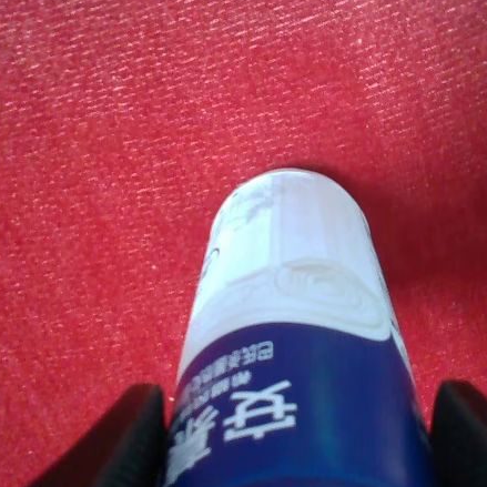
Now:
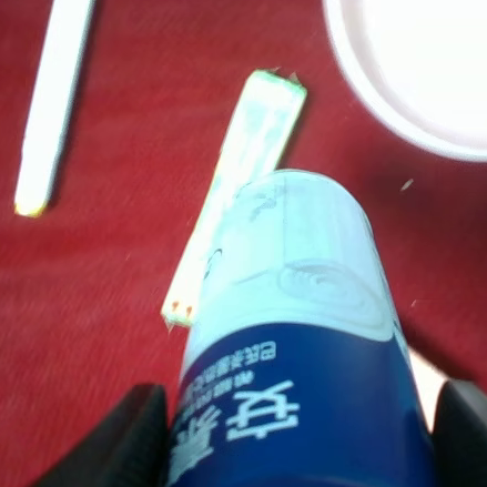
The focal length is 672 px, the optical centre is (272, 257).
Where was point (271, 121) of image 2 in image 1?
out of view
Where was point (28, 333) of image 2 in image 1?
out of view
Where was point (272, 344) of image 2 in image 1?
moved
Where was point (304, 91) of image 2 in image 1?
out of view
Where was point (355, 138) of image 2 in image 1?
out of view
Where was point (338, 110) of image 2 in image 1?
out of view
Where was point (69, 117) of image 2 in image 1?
out of view
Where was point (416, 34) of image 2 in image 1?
out of view
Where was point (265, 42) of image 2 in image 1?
out of view
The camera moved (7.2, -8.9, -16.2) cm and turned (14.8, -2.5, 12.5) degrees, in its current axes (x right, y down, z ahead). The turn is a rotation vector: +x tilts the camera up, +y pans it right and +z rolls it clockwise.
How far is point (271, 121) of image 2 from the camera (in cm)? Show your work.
Same point in image 1: out of view, so can't triangulate
Depth by eye ~ 34.5 cm
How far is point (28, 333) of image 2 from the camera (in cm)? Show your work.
Same point in image 1: out of view, so can't triangulate
Depth by eye ~ 36.3 cm
